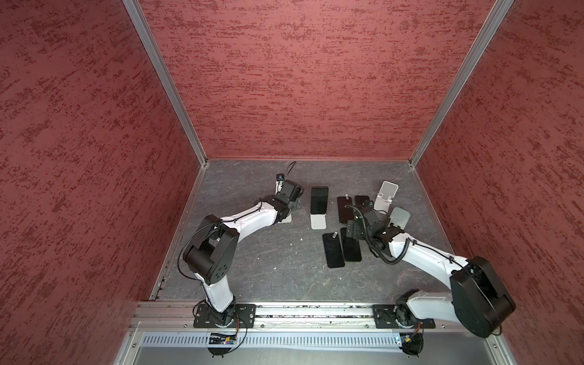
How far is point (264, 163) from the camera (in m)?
1.221
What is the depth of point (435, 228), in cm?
99.1
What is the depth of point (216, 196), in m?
1.078
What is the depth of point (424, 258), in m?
0.522
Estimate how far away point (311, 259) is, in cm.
88.6
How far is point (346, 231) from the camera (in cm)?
83.7
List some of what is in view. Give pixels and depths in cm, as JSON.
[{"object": "rear black phone", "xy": [318, 196], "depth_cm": 91.8}, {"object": "purple case phone", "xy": [335, 255], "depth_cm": 89.1}]
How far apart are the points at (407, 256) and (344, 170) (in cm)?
68.3
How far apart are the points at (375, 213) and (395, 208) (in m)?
0.100
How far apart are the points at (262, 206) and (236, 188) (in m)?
0.523
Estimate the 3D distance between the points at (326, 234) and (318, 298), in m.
0.254
